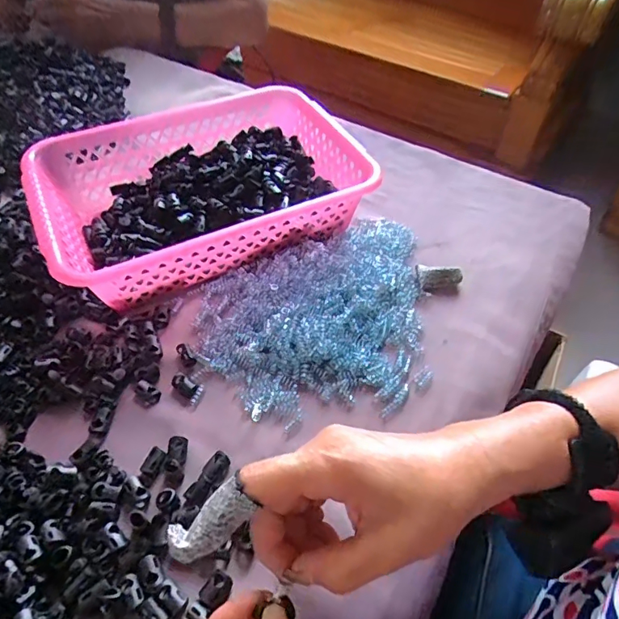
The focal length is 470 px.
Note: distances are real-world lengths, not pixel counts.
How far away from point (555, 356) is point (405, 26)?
1247mm

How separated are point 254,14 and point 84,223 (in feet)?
1.862

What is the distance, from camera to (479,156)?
1348 millimetres

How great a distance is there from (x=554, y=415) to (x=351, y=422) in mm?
146

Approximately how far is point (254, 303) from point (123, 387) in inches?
5.12

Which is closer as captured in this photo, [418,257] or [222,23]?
[418,257]

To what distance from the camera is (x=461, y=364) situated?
405 mm

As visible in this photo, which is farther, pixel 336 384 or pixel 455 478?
pixel 336 384

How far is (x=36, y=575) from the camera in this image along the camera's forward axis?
11.33 inches

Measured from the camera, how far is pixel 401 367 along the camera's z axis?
1.314 feet

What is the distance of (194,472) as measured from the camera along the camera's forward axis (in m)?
0.341

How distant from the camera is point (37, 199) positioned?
0.419 meters

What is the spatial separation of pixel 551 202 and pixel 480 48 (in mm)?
1052

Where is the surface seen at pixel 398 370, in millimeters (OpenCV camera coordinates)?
(76, 52, 398)

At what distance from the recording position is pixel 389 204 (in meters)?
0.547

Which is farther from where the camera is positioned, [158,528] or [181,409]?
[181,409]

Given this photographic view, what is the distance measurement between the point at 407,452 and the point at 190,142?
44.4cm

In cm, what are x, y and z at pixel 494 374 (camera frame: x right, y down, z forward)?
(15.7, 5.5, 39.8)

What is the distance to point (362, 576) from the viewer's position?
22.7cm

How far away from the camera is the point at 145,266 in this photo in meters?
0.393

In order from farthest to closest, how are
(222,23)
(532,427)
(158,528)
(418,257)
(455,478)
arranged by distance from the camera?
(222,23) → (418,257) → (158,528) → (532,427) → (455,478)

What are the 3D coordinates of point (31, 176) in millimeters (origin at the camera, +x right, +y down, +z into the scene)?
(-258, -124, 437)

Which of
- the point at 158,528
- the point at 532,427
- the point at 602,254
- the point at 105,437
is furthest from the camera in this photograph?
the point at 602,254
